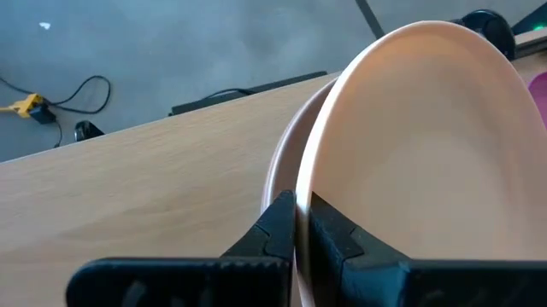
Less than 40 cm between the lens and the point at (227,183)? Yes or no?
yes

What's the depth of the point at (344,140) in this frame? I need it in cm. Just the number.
12

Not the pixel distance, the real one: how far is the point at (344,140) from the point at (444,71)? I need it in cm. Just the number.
8

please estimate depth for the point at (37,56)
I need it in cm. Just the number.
116

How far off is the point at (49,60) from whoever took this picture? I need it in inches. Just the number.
46

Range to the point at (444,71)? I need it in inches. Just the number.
6

